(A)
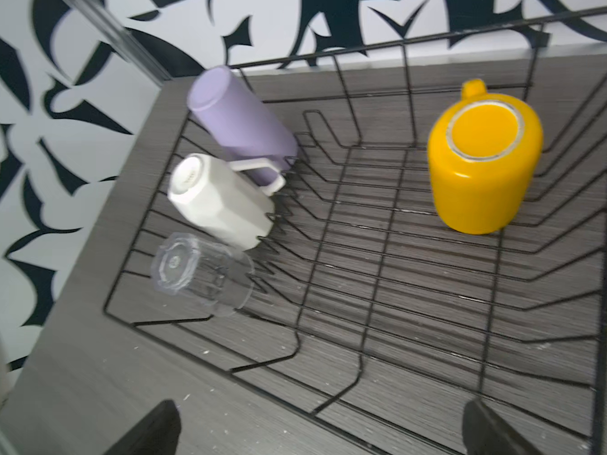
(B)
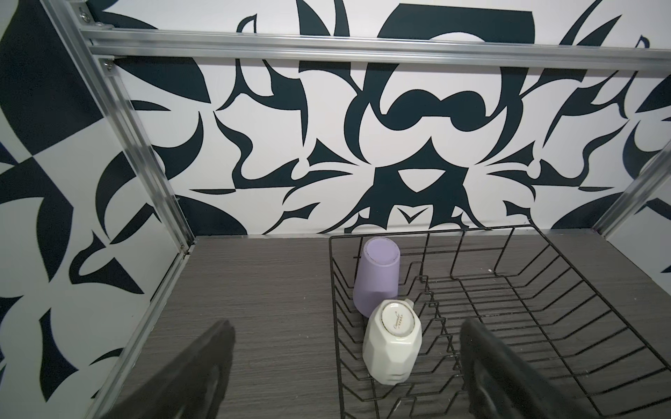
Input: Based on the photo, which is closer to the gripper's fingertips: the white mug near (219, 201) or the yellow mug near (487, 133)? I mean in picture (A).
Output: yellow mug
